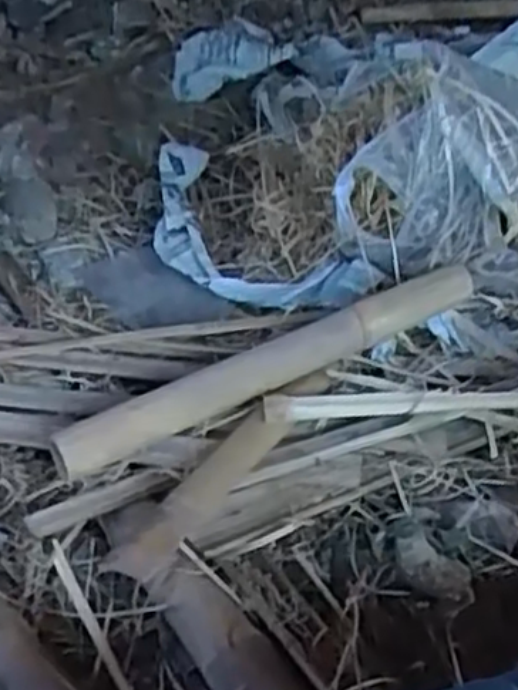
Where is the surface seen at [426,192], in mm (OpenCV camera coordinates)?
(170, -155, 941)

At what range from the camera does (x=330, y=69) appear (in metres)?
1.55

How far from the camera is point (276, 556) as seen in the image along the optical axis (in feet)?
2.54

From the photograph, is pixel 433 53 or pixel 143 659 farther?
pixel 433 53

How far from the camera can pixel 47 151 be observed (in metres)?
1.35

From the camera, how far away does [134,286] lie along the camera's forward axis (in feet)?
3.47

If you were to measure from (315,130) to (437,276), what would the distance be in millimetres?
244

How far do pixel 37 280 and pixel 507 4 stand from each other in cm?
114.4

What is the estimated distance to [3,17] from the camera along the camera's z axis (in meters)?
1.74

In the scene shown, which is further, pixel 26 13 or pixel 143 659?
pixel 26 13

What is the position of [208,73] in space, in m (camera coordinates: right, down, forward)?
(-0.084, -0.449, 1.536)

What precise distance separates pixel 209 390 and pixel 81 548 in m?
0.18

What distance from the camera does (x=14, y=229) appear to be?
3.736ft

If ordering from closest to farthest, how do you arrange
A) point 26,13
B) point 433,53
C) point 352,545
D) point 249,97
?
point 352,545
point 433,53
point 249,97
point 26,13

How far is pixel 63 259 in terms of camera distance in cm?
111.5

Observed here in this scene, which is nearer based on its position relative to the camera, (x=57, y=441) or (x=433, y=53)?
(x=57, y=441)

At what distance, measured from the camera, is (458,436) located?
2.821ft

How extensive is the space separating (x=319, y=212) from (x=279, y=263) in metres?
0.09

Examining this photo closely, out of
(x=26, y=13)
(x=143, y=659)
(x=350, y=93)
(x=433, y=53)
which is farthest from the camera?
(x=26, y=13)

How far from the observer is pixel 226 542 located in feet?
2.41

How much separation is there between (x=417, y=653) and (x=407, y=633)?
0.069 ft

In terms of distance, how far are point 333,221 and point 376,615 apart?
44.3 cm

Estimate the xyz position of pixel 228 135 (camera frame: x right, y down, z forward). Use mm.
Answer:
(-47, -321, 1425)
